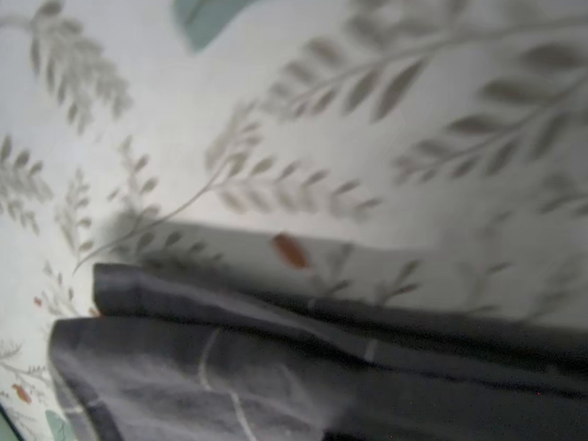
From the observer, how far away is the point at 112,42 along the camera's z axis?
0.095 meters

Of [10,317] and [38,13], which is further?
[10,317]

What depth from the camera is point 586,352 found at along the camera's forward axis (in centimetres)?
6.1

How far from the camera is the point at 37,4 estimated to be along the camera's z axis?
0.102 metres

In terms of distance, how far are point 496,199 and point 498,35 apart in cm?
2.5

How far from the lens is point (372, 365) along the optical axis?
7.9cm

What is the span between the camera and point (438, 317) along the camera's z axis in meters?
0.075

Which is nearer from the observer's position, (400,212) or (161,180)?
(400,212)

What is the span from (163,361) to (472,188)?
88 millimetres

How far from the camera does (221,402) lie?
102 millimetres

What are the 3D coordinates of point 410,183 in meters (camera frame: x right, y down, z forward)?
(0.024, -0.007, 0.070)

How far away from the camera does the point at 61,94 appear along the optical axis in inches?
4.27

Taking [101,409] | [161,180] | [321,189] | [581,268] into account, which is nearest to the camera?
[581,268]

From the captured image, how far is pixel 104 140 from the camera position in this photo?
0.107 m

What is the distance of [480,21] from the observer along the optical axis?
5.6 cm

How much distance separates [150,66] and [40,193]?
6.4 centimetres

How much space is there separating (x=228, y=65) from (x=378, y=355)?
67 mm

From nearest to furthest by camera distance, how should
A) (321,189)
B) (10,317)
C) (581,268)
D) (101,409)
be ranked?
1. (581,268)
2. (321,189)
3. (101,409)
4. (10,317)

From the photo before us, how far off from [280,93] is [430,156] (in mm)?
33

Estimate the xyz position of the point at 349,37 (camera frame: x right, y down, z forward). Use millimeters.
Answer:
(11, -31, 67)

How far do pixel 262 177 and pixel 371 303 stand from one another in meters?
0.037

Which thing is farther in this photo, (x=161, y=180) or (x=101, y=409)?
(x=101, y=409)

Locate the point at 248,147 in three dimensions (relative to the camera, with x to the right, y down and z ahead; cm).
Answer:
(-0.9, -1.5, 8.5)
